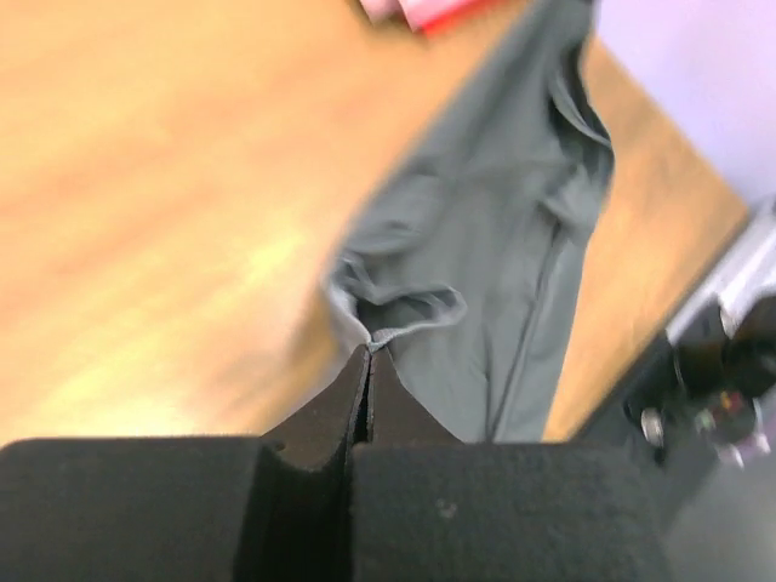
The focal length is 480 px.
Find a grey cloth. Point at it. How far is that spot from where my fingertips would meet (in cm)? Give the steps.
Where the fingertips would meet: pixel (370, 356), depth ≈ 14.9 cm
Grey cloth: pixel (456, 272), depth ≈ 48.7 cm
Forward = object depth - fingertip depth = 48.7 - 14.9 = 33.8 cm
Right of the fingertips ≈ 7.3 cm
Down from the fingertips ≈ -4.4 cm
Distance = sqrt(forward^2 + right^2 + down^2) = sqrt(33.8^2 + 7.3^2 + (-4.4)^2) = 34.9 cm
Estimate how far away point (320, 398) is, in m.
0.101
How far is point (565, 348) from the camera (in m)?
0.490
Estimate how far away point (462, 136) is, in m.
0.517
